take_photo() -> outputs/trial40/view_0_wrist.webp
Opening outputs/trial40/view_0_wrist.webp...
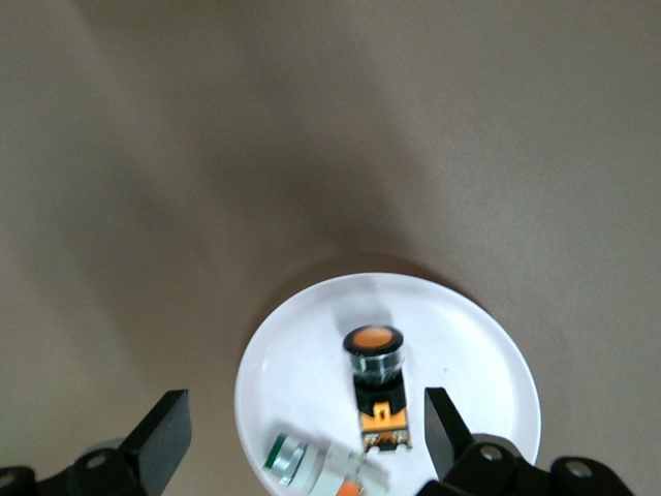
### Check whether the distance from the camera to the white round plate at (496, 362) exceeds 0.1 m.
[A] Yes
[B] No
A

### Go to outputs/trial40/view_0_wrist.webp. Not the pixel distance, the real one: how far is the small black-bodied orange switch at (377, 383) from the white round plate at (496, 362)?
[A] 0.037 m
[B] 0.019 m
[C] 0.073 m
C

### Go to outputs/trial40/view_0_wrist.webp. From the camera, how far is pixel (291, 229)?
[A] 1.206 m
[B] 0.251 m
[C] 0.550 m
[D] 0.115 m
B

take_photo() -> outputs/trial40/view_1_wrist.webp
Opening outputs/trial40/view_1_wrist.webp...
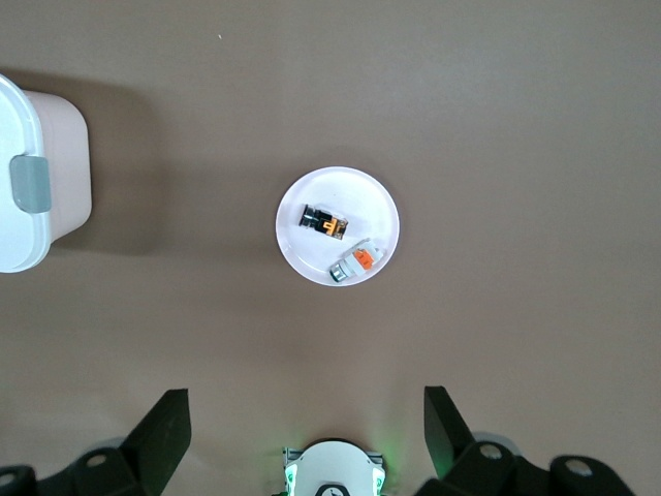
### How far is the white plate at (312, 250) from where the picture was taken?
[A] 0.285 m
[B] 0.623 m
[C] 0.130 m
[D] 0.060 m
B

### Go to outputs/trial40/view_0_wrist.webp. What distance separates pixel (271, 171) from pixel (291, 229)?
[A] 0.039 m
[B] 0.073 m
A

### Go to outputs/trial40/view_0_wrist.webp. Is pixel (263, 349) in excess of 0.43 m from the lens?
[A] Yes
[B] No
B

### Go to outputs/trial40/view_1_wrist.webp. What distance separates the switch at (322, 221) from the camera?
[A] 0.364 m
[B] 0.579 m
B

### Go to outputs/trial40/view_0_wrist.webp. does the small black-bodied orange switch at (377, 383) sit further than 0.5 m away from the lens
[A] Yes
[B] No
B

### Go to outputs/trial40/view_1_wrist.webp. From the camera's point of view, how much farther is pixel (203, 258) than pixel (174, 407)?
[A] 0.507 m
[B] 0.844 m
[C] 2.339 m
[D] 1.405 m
A

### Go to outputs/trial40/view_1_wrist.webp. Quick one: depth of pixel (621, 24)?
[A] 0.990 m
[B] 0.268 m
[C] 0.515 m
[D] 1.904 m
C

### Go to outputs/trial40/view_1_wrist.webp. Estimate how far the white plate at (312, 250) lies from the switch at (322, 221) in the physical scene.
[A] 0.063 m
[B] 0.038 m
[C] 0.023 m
A

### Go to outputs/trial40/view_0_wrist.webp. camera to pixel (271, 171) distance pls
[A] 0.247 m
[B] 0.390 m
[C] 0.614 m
A

